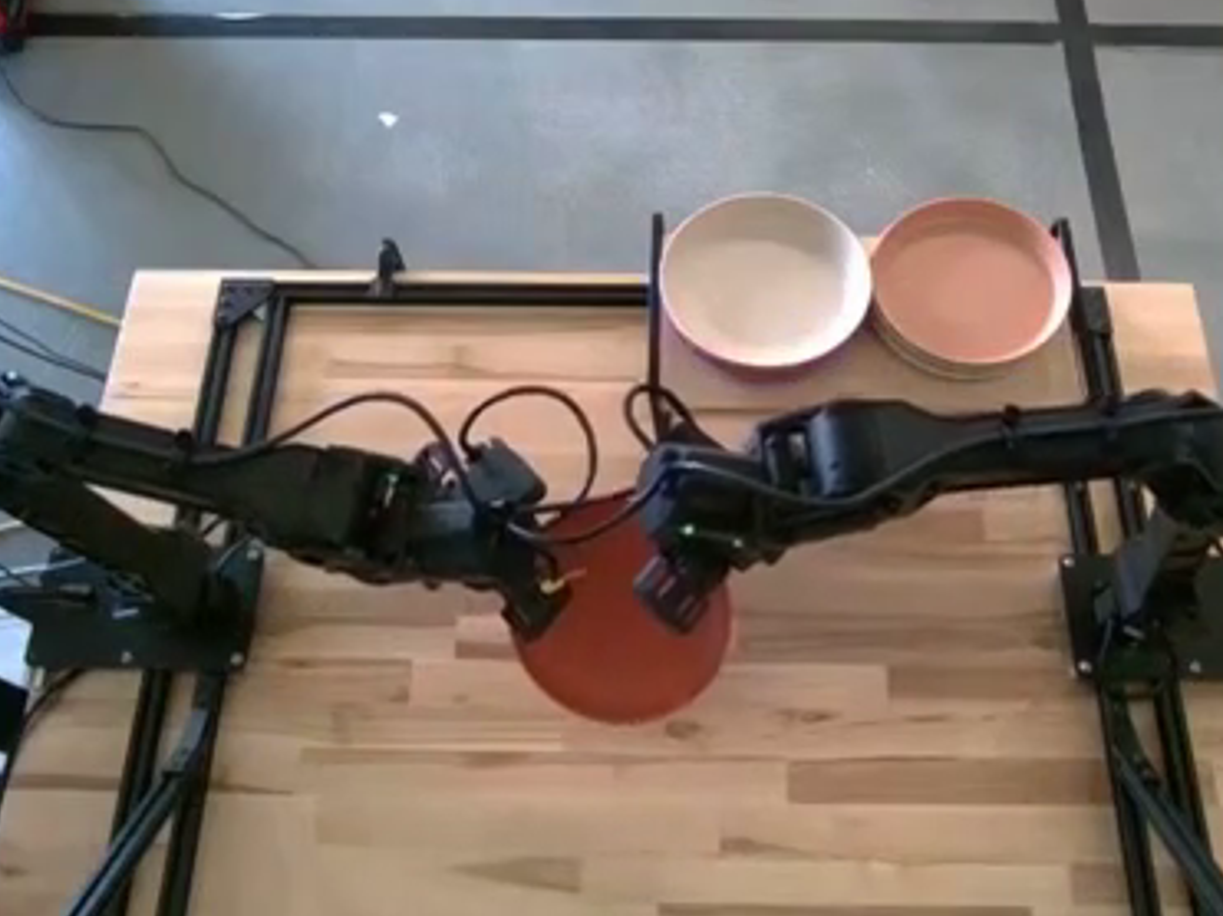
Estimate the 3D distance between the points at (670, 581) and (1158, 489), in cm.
32.8
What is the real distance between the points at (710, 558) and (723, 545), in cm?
2.1
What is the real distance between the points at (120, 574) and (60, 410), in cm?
26.8
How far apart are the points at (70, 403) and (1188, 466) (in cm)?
69.2
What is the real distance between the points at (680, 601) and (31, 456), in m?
0.433
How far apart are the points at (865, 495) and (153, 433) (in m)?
0.450
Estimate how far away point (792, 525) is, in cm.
65.0
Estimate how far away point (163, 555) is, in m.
0.895
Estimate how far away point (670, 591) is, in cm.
75.9
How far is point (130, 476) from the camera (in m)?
0.657
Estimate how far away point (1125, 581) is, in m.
0.903
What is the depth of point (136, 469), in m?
0.659
